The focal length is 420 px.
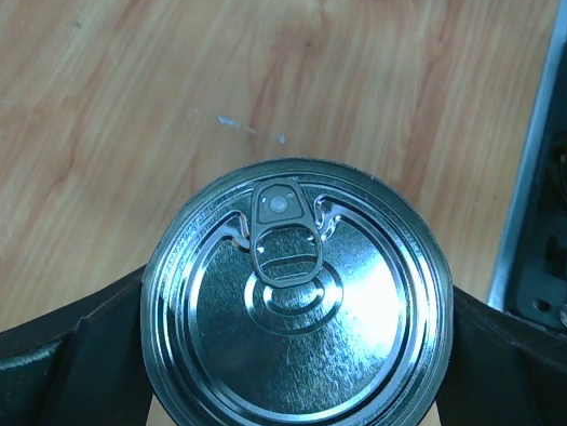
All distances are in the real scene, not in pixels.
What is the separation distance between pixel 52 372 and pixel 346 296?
0.214ft

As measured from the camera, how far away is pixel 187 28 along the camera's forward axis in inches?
10.08

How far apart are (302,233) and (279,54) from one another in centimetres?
18.0

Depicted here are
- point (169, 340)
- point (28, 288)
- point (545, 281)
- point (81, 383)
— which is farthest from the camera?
point (545, 281)

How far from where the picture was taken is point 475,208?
25.3cm

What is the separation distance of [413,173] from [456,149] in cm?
3.4

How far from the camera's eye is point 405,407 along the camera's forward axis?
0.322 ft

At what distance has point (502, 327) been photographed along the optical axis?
0.297 feet

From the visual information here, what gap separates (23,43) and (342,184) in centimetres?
22.5

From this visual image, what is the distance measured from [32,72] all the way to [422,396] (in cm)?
25.6

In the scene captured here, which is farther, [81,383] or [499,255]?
[499,255]

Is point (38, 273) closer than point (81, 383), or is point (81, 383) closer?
point (81, 383)

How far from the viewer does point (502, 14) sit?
0.283 metres

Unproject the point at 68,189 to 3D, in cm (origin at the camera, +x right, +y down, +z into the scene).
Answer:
(-11.6, -1.2, 23.1)

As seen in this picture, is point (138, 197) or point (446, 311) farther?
point (138, 197)

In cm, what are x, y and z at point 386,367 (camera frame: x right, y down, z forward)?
(2.5, 3.7, 10.0)

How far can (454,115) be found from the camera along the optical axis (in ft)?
0.866

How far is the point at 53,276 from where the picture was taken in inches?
8.72

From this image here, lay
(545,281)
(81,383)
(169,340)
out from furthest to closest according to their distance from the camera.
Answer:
(545,281) > (169,340) > (81,383)

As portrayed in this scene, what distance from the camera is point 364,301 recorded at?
0.347 feet

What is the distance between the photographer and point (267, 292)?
4.19 inches

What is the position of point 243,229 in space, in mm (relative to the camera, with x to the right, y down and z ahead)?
(-10, 4, 111)

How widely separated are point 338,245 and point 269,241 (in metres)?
0.018
